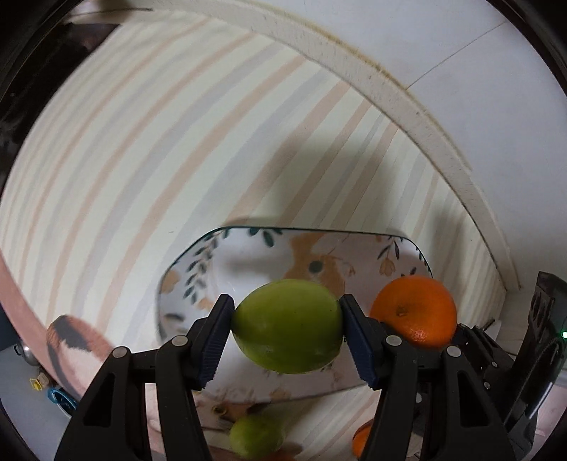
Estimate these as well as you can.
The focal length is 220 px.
The scene depth at point 222,372 is 167 millimeters.
Between point 139,349 and point 221,335, the one that lies farther from the camera is point 139,349.
In camera coordinates, point 310,267 has a depth of 193 millimeters.
In this image, the depth of point 244,160 is roughly 189 millimeters.
Straight-line distance, point 139,349 to point 310,267: 191 millimeters.
Between point 97,256 and point 368,109, the one lying at greater depth is point 368,109.
